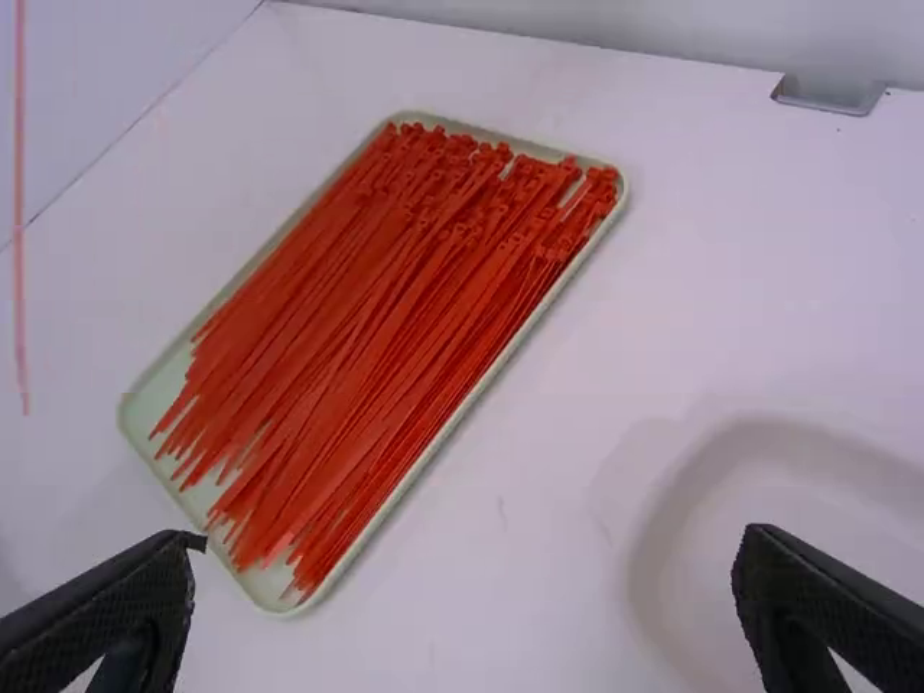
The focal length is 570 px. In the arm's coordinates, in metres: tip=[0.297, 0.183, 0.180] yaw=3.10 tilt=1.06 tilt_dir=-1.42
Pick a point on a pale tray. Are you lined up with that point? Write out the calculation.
Pale tray: pixel (146, 410)
Where the gripper would land if lowered vertically: (617, 659)
Gap right in the picture ≈ -0.343 m
Gap up in the picture ≈ 0.186 m
Picture right, in the arm's axes = (cos(yaw), sin(yaw)) = (cos(3.10), sin(3.10)) = (-0.999, 0.042)
Picture up, in the arm's axes = (-sin(yaw), cos(yaw)) = (-0.042, -0.999)
Move = gap right × picture right + gap up × picture up = -0.343 × (-0.999, 0.042) + 0.186 × (-0.042, -0.999) = (0.335, -0.200) m
Goal = tip + move = (0.297, 0.183) + (0.335, -0.200) = (0.632, -0.017) m
Length of the move = √(0.335² + (-0.200)²) = 0.390 m
Lined up (within 0.02 m)? 0.390 ≥ 0.02, so no
